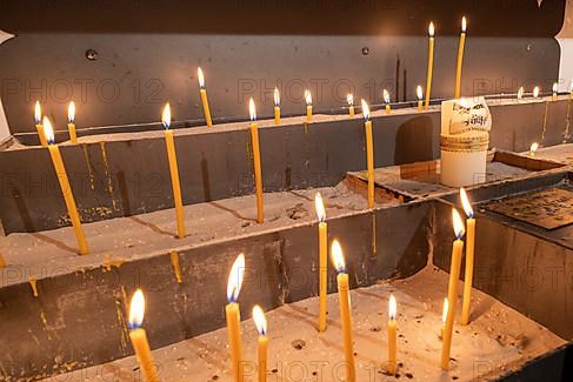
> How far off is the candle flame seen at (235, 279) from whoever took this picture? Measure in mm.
~472 millimeters
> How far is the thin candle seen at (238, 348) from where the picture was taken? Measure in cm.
~47.3 centimeters
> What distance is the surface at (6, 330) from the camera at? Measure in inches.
~22.9 inches
